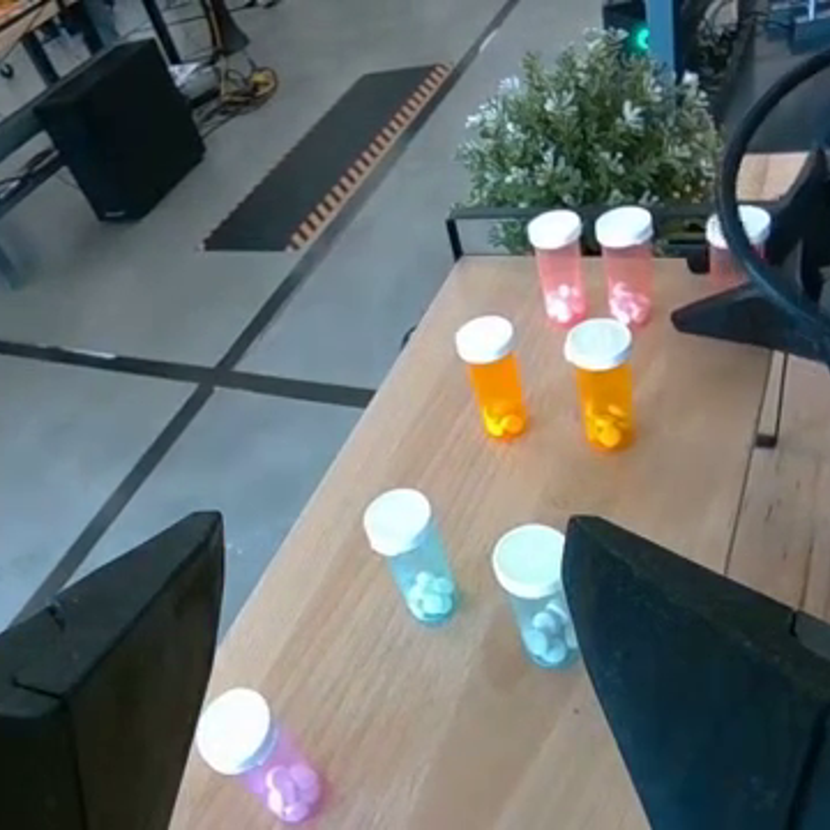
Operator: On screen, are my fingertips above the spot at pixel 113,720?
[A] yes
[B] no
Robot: A
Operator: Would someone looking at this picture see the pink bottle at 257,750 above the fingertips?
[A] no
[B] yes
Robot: A
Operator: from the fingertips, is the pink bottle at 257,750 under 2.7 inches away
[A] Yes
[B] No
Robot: B
